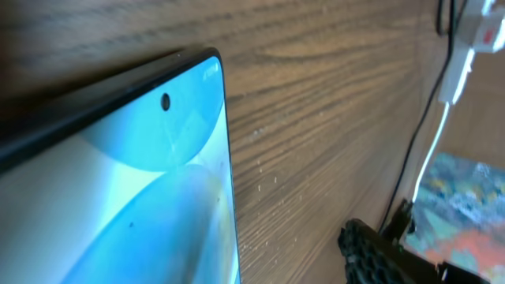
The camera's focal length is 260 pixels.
**Question:** How far do I shift left or right to line up with the phone at (118, 204)?
**Answer:** I'd say 0.030 metres to the left.

**Question:** Give the up/down error between the gripper's forward axis and the phone at (118, 204), measured in the wrist camera view.
**Answer:** 0.034 metres up.

